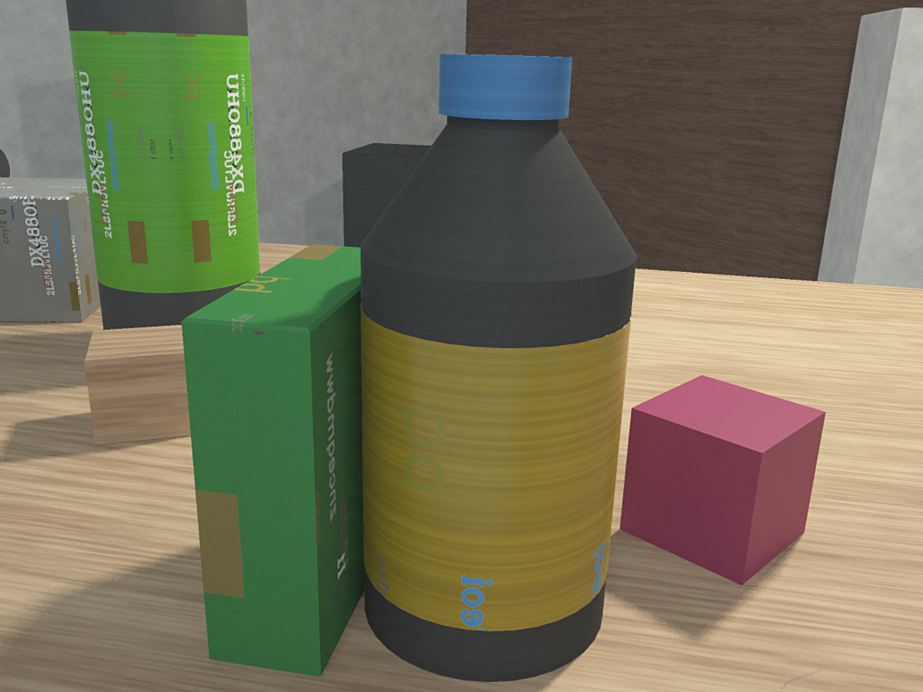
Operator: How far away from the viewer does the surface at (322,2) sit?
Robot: The depth of the surface at (322,2) is 324.2cm.
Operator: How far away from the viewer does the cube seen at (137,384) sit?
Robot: The depth of the cube seen at (137,384) is 32.5cm.
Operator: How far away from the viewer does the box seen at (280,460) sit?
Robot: The depth of the box seen at (280,460) is 19.2cm.
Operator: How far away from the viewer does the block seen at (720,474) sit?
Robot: The depth of the block seen at (720,474) is 24.9cm.
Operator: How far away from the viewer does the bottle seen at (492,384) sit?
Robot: The depth of the bottle seen at (492,384) is 18.5cm.
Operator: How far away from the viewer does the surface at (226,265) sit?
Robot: The depth of the surface at (226,265) is 39.5cm.
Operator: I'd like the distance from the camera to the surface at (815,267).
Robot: The distance between the lens and the surface at (815,267) is 250.8cm.
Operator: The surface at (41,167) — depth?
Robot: From where the picture was taken, the surface at (41,167) is about 283.6cm away.
